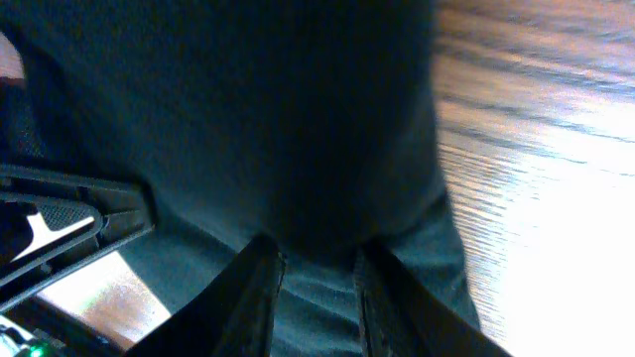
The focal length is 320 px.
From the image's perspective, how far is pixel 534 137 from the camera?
89 mm

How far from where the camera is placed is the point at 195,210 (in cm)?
14.0

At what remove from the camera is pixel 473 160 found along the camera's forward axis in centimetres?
9.8

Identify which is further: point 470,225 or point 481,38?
point 470,225

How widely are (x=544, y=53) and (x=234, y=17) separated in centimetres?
8.2

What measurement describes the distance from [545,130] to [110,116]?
0.506 feet

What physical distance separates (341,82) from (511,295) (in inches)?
3.81

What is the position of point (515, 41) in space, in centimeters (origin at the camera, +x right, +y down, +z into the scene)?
(5.1, -3.4, 8.0)

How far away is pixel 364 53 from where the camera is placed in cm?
8.6

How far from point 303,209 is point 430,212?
0.145 ft

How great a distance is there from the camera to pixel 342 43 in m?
0.085

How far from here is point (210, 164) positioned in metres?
0.124

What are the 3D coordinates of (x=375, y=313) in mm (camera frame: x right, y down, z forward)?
(14, 32, 75)

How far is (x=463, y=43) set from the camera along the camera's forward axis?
0.085m

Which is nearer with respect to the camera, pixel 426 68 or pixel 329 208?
pixel 426 68

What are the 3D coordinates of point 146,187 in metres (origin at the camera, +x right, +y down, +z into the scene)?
(-0.076, 0.005, 0.144)

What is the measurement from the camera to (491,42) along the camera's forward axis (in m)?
0.082

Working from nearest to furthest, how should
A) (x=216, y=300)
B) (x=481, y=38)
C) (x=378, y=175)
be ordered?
1. (x=216, y=300)
2. (x=481, y=38)
3. (x=378, y=175)

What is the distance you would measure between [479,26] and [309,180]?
6.7cm

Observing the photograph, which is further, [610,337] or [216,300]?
[610,337]

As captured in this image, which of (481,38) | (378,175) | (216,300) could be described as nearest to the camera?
(216,300)

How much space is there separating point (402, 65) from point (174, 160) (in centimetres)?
9.4

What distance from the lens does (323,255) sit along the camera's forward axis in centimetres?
12.2
